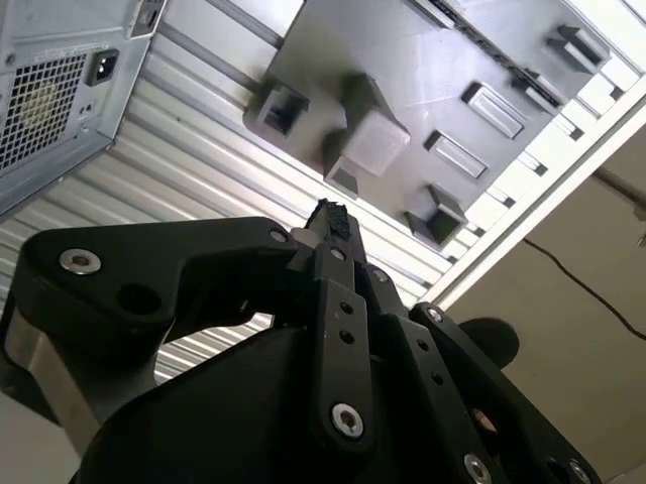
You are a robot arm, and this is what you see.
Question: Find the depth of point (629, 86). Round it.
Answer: Around 32 cm

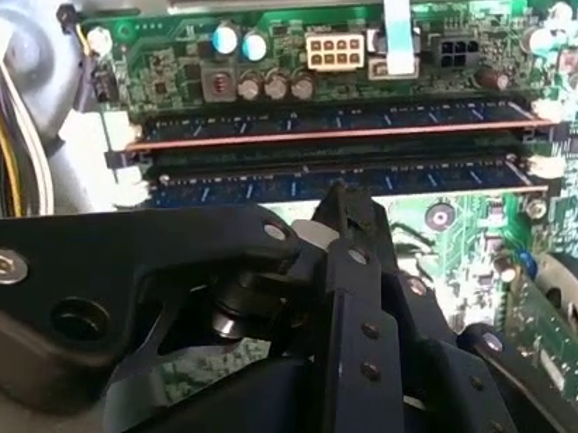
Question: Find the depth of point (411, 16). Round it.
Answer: Around 19 cm

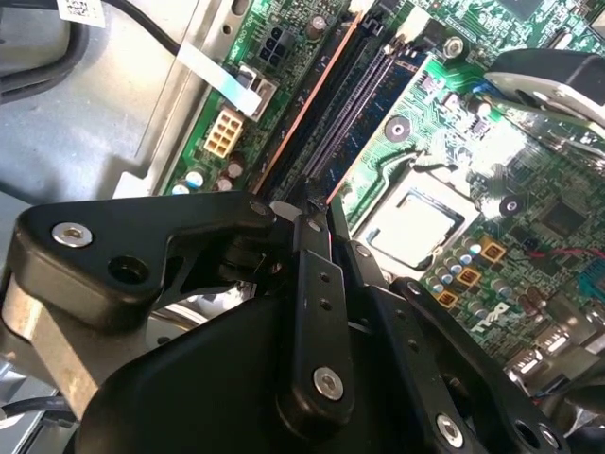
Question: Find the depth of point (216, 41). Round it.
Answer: Around 16 cm

